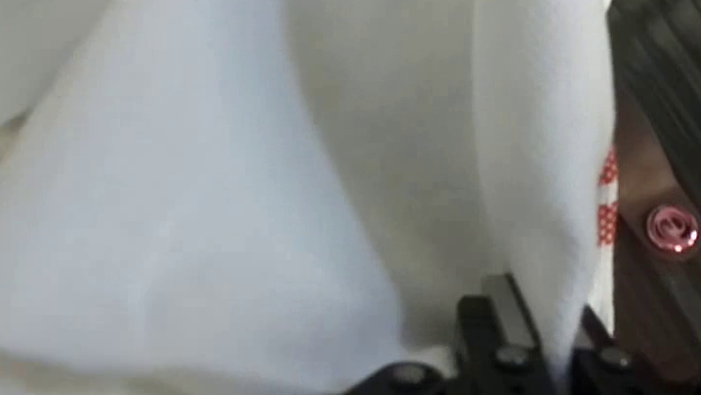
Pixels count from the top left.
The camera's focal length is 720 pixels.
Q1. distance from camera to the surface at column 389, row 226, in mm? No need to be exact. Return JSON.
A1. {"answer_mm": 173}

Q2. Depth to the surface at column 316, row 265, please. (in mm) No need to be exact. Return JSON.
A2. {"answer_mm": 171}

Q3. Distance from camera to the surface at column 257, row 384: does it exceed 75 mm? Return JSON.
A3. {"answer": true}

